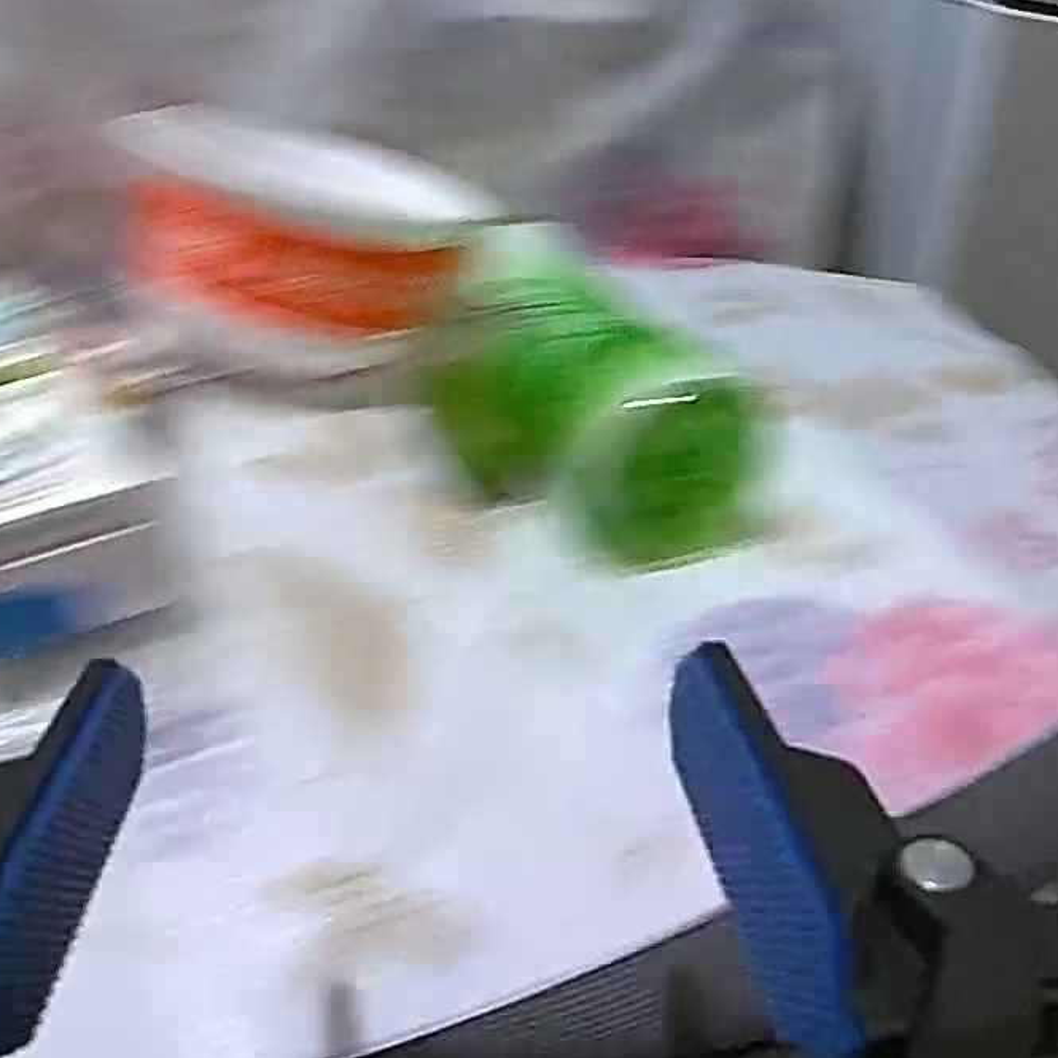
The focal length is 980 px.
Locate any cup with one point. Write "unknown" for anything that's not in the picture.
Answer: [290, 261]
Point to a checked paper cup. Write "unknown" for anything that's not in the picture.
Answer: unknown
